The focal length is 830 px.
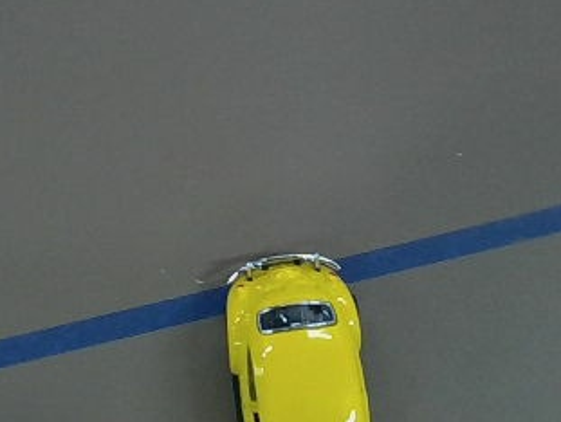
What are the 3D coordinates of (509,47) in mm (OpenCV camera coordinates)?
(85, -60, 318)

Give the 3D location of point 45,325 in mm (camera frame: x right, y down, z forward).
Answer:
(-82, 40, 289)

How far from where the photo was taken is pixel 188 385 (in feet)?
0.952

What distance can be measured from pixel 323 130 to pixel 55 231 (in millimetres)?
103

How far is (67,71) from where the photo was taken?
0.992 ft

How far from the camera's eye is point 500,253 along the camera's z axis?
0.307 meters

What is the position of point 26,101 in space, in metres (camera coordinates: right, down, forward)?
(-0.090, -0.038, 0.300)

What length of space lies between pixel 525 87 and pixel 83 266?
175 millimetres

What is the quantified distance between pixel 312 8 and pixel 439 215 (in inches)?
3.50

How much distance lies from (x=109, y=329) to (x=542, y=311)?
15.7 cm

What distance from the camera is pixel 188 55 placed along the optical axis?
12.08 inches

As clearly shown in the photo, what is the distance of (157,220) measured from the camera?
29.7 cm

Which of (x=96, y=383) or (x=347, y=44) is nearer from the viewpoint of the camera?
(x=96, y=383)

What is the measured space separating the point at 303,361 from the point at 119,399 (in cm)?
6.9

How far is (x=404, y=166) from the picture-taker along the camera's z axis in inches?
12.10

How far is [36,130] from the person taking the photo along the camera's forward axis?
0.979ft

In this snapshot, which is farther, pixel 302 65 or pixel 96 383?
pixel 302 65

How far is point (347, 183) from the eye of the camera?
0.304 metres

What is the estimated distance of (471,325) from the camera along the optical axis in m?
0.302

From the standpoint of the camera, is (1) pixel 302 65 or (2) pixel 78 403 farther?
(1) pixel 302 65
